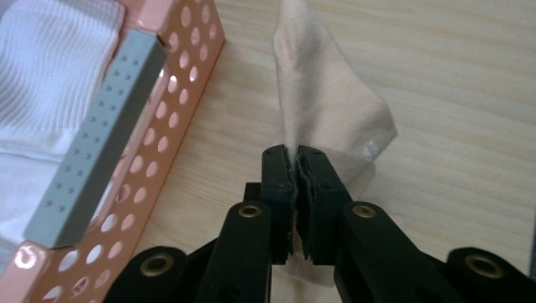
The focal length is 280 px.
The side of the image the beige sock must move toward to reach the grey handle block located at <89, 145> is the left.
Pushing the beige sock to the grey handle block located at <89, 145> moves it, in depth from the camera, closer
